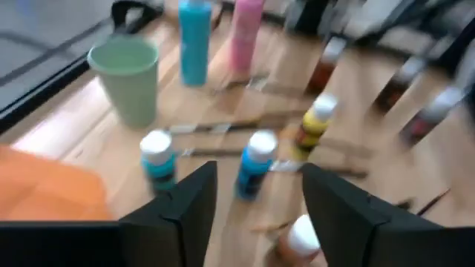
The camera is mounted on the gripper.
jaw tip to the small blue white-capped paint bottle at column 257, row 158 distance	140 mm
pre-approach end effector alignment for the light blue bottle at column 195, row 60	84 mm left, then 36 mm up
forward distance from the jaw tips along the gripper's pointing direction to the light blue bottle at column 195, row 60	320 mm
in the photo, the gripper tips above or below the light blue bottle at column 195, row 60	below
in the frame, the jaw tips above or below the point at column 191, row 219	above
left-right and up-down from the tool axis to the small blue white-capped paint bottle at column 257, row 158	9 mm right, then 52 mm down
